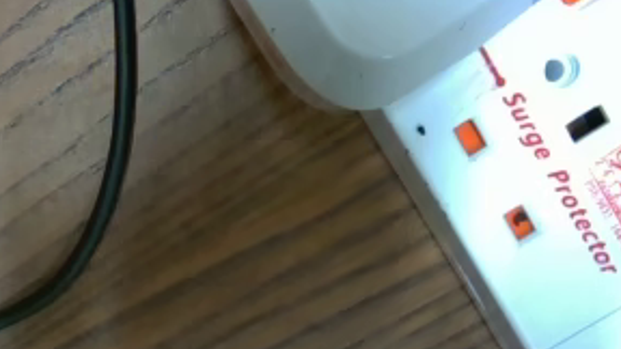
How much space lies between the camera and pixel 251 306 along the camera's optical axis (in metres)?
0.181

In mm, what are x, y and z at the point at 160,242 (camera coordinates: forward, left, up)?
(175, 38, -17)

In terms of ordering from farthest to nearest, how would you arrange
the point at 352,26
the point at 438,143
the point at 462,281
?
1. the point at 462,281
2. the point at 438,143
3. the point at 352,26

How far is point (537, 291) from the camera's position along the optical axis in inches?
6.52

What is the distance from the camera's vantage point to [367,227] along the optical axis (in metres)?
0.184

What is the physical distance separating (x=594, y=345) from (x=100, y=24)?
0.450 feet

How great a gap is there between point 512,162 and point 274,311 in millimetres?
67

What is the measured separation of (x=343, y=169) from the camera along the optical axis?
0.596ft

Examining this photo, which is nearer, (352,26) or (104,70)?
(352,26)

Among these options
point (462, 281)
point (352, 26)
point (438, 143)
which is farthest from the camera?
point (462, 281)

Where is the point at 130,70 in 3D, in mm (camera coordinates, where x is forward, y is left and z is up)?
(170, 44, 26)

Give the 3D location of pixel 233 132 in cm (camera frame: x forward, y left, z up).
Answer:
(17.6, 1.9, 1.0)

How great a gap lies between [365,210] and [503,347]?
0.052 metres

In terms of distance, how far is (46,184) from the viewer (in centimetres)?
16.9

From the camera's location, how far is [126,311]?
17.5cm

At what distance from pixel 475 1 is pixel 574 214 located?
2.53 inches

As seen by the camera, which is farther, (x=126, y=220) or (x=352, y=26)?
(x=126, y=220)

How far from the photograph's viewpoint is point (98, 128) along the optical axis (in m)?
0.170

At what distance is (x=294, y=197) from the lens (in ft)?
0.591

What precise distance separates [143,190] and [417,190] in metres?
0.067

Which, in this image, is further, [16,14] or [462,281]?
[462,281]

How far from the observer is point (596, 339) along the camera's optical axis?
0.168 m
